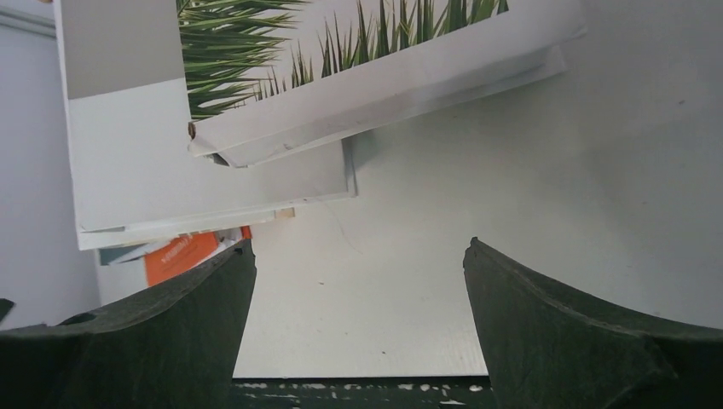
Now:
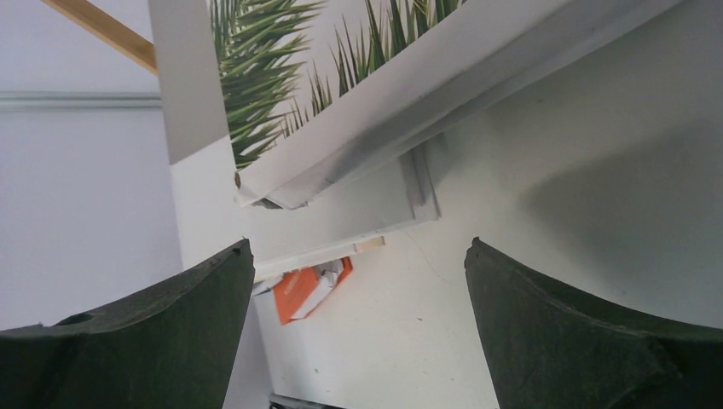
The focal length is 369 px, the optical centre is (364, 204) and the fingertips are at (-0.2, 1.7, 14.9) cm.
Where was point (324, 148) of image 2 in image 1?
[296, 117]
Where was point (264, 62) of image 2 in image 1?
[241, 26]
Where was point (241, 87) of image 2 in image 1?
[207, 42]
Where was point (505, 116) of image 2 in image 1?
[425, 123]
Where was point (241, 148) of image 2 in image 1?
[200, 100]
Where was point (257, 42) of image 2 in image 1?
[234, 4]
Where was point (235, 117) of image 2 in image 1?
[196, 69]
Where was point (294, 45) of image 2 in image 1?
[279, 21]
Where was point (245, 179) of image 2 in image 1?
[201, 130]
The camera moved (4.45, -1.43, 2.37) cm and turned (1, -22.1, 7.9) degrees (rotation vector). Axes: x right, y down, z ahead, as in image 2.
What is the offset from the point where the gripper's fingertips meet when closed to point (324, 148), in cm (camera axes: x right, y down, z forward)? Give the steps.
Match in image 1: (296, 117)
Lens distortion: small
Without the rotation = (296, 117) rotated by (-1, 22.1, -7.9) degrees = (429, 124)
Parallax in x = 429 - 324 = 105 px
Pixels from centre = 429 - 364 = 65 px
Depth = (focal length * move right - pixels from centre * move ahead) / parallax = (369 * 4.45 - 65 * 2.37) / 105 = (1642.05 - 154.05) / 105 = 1488 / 105 = 14.2 cm
Right of the camera = (x - centre x) * depth / focal length = (324 - 364) * 14.2 / 369 = -1.5 cm
Down from the camera = (y - centre y) * depth / focal length = (148 - 204) * 14.2 / 369 = -2.2 cm
Offset = (right, down, depth) - fingertips = (-1.5, -2.2, 14.2) - (-0.2, 1.7, 14.9) = (-1.3, -3.9, -0.7) cm
Is that point where the fingertips would close? no
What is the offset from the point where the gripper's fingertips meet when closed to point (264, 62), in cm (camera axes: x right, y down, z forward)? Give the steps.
Match in image 1: (241, 26)
Lens distortion: small
Without the rotation = (241, 26) rotated by (-1, 22.1, -7.9) degrees = (367, 52)
Parallax in x = 367 - 264 = 103 px
Pixels from centre = 367 - 364 = 3 px
Depth = (focal length * move right - pixels from centre * move ahead) / parallax = (369 * 4.45 - 3 * 2.37) / 103 = (1642.05 - 7.11) / 103 = 1634.94 / 103 = 15.9 cm
Right of the camera = (x - centre x) * depth / focal length = (264 - 364) * 15.9 / 369 = -4.3 cm
Down from the camera = (y - centre y) * depth / focal length = (62 - 204) * 15.9 / 369 = -6.1 cm
Offset = (right, down, depth) - fingertips = (-4.3, -6.1, 15.9) - (-0.2, 1.7, 14.9) = (-4.1, -7.8, 1.0) cm
Is that point where the fingertips would close? no
